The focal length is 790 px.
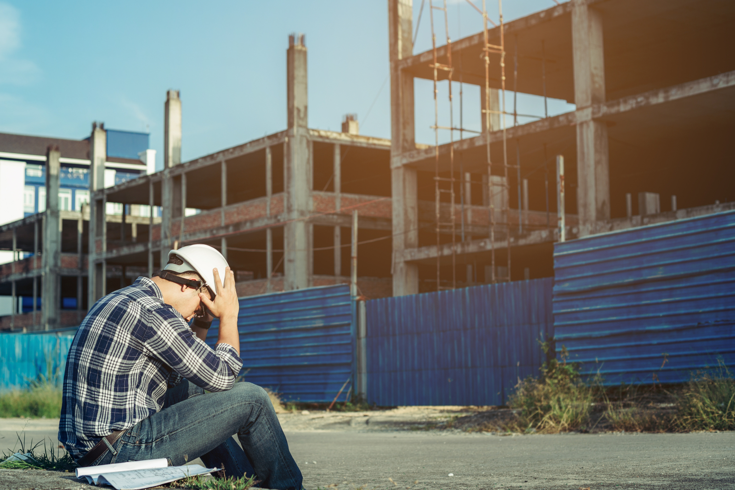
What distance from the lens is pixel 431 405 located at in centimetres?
1277

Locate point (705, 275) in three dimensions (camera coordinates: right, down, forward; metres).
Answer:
(3.84, 0.35, 9.04)

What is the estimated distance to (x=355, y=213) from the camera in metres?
16.0

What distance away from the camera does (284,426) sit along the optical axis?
11797 mm

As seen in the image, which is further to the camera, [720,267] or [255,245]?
[255,245]

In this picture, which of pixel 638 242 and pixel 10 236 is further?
pixel 10 236

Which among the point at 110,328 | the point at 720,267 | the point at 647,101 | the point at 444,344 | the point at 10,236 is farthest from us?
the point at 10,236

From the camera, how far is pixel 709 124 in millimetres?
19922

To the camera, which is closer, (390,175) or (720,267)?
(720,267)

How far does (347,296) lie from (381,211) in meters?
11.4

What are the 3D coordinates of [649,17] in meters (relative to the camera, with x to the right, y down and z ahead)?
(6.76, -5.46, 19.06)

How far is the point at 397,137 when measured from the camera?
2244 cm

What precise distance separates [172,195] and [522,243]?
48.7 feet

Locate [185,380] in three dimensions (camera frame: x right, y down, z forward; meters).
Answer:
(-0.82, 0.61, 3.58)

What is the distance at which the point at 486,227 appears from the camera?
1002 inches

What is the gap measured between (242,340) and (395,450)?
33.2ft

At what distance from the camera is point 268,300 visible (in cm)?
1609

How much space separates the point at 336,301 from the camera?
14586 millimetres

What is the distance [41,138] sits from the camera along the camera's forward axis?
198 ft

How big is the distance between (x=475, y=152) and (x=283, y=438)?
19.0m

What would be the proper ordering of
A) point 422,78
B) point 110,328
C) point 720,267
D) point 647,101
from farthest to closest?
point 422,78
point 647,101
point 720,267
point 110,328

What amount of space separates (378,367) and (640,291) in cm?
535

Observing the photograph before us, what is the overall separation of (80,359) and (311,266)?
20.4 metres
